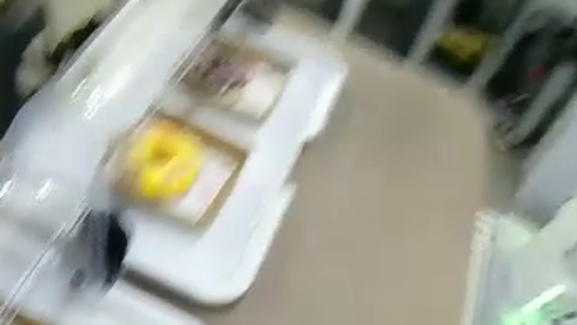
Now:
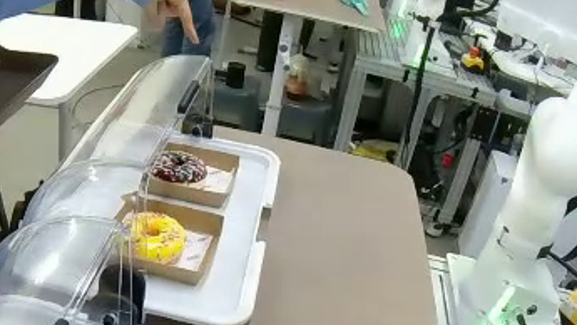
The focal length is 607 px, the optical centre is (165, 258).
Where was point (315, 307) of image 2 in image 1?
[326, 286]
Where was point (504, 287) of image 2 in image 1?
[548, 285]
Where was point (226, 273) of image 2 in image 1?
[234, 225]
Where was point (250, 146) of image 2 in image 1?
[310, 51]
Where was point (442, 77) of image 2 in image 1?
out of view
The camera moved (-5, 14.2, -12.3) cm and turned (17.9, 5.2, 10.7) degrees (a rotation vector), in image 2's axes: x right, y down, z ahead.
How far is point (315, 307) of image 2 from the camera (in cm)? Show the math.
Same point in image 1: (326, 286)
Lens distortion: small
Without the rotation = (326, 286) rotated by (-17.9, -5.2, -10.7) degrees = (296, 454)
Shift in y = 454 - 307 = 147 px
Pixels from centre = 454 - 258 = 196 px
Depth = (focal length × move down - pixels from centre × move ahead) / shift = (607 × 14.2 - 196 × (-12.3)) / 147 = (8619.4 - (-2410.8)) / 147 = 11030.2 / 147 = 75.0 cm
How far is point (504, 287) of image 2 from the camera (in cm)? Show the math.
Same point in image 1: (548, 285)
Lens distortion: too large to triangulate
Depth by eye ≈ 93.4 cm
